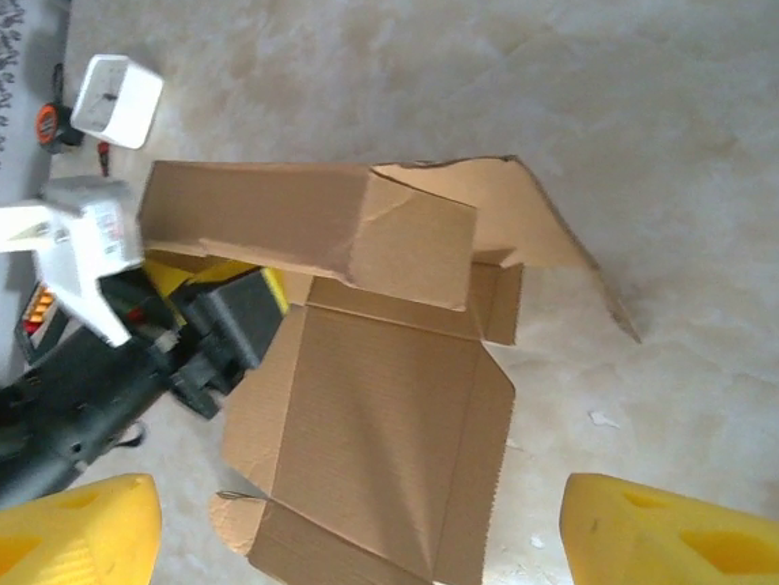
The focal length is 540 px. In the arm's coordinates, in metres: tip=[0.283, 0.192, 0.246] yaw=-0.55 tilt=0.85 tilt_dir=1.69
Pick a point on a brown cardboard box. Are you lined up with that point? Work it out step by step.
Brown cardboard box: pixel (367, 425)
Going straight down, the gripper lands at: (616, 428)
Error right in the image ≈ -0.152 m
Error up in the image ≈ -0.001 m
Image right, in the arm's axes = (cos(yaw), sin(yaw)) = (cos(-0.55), sin(-0.55)) = (0.853, -0.523)
Image up, in the arm's axes = (-sin(yaw), cos(yaw)) = (0.523, 0.853)
Move = error right · image right + error up · image up = -0.152 · (0.853, -0.523) + (-0.001) · (0.523, 0.853) = (-0.130, 0.079) m
New position = tip + move = (0.283, 0.192) + (-0.130, 0.079) = (0.153, 0.271) m
Length of the move = √((-0.130)² + 0.079²) = 0.152 m
Lined up (within 0.02 m)? 0.152 ≥ 0.02, so no
